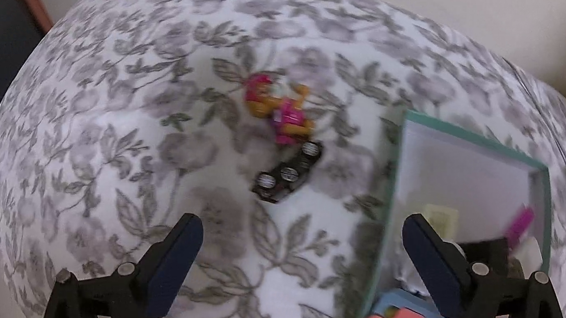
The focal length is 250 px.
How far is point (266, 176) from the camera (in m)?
0.197
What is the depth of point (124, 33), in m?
0.323
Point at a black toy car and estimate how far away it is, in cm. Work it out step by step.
Location: (273, 185)
Edges: (257, 195), (322, 150)
Size in pixels = sqrt((322 - 257)^2 + (195 - 150)^2) = 79 px
True size: about 6.4 cm
Depth = focal length * true size / size in pixels = 250 * 6.4 / 79 = 20.3 cm
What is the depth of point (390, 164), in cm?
23.9
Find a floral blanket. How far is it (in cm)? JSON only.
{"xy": [122, 127], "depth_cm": 24.6}
